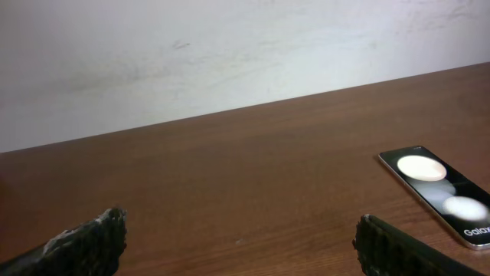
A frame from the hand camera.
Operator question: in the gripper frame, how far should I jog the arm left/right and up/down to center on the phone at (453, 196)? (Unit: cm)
25.2cm to the right, 12.1cm down
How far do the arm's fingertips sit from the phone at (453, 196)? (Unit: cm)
32.5cm
